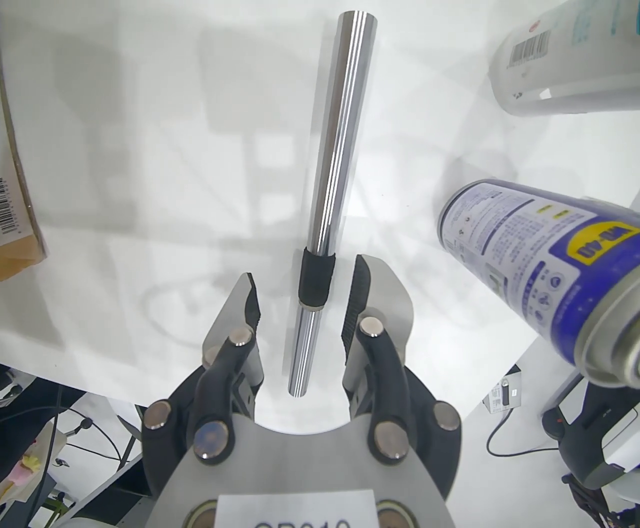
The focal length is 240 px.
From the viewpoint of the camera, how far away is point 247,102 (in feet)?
0.38

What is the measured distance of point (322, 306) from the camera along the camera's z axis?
151 mm

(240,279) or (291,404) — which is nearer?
(240,279)

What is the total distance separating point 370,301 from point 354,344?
20mm

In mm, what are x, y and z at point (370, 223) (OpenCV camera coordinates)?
(32, -21, 138)

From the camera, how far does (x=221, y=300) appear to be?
170 mm

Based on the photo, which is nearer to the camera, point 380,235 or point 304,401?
point 380,235

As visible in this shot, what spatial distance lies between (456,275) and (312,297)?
9.1cm

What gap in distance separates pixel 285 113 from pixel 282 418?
246 millimetres

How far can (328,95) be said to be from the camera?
0.11 metres

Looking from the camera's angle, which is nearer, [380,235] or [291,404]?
[380,235]

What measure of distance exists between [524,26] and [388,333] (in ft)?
0.44

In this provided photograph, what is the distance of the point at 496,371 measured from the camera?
183mm

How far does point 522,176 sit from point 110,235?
24.5 centimetres

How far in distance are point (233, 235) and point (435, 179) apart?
0.387 ft

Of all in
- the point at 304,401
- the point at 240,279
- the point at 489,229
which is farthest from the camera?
the point at 304,401

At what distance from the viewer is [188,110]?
0.12 metres

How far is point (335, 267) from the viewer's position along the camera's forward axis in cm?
15.3

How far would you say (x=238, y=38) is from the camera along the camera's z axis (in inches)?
4.05

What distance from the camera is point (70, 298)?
180mm

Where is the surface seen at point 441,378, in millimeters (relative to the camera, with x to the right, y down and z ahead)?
(103, 94, 190)

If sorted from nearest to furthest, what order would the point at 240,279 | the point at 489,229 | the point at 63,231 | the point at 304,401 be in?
1. the point at 489,229
2. the point at 240,279
3. the point at 63,231
4. the point at 304,401

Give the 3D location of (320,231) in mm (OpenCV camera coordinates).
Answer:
(4, -15, 132)
